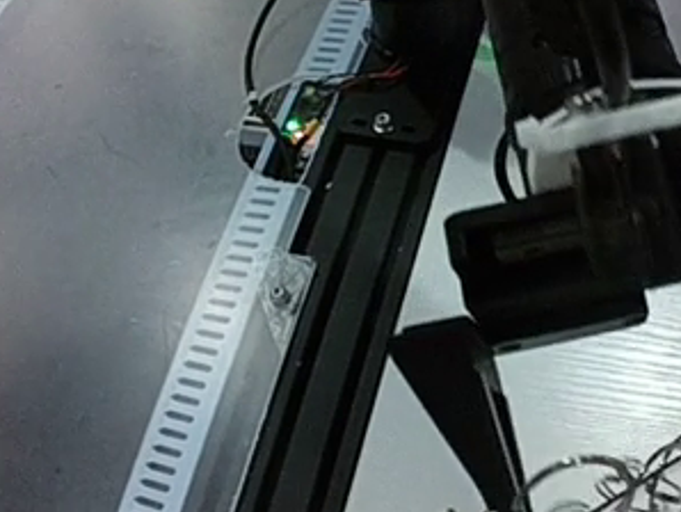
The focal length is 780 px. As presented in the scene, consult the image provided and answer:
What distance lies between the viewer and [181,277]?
0.506 metres

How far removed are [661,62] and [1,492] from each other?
0.438 meters

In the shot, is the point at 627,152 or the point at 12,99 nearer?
the point at 627,152

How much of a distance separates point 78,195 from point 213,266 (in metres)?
0.133

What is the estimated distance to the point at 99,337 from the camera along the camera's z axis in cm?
49.3

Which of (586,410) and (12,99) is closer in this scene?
(586,410)

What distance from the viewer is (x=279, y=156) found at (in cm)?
54.5

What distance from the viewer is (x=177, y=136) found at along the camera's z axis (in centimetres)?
57.3

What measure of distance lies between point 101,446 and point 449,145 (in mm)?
300

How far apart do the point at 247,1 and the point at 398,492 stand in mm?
430

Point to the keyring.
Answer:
[627, 494]

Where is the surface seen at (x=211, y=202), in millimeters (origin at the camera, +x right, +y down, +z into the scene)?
(-89, -36, 535)

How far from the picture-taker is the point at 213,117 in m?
0.576

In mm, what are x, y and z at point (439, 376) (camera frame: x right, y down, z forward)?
(25, 30, 195)

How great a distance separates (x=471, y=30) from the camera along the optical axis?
1.881ft

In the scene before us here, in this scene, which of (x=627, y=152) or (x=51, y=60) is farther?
(x=51, y=60)

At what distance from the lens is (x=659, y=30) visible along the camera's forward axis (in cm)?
21.5

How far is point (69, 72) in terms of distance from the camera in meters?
0.636
